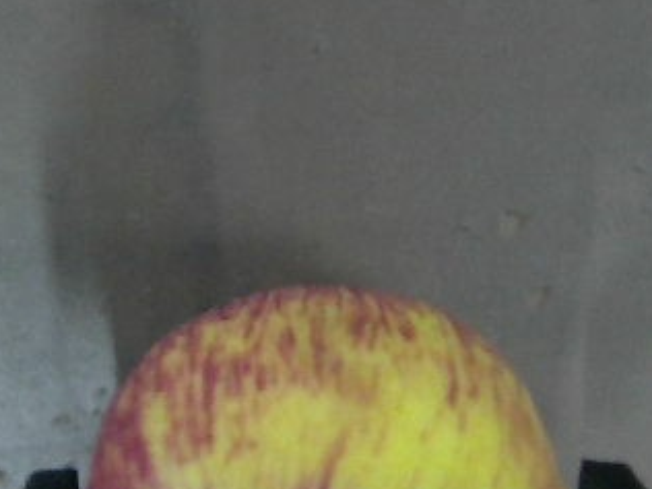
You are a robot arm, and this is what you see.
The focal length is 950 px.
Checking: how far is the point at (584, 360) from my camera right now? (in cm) 16.6 cm
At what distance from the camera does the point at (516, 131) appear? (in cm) 15.4 cm
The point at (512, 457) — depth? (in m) 0.111 m
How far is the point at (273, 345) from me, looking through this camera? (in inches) 4.4 in
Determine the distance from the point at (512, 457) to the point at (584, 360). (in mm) 60 mm
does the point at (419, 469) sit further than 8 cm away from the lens yes
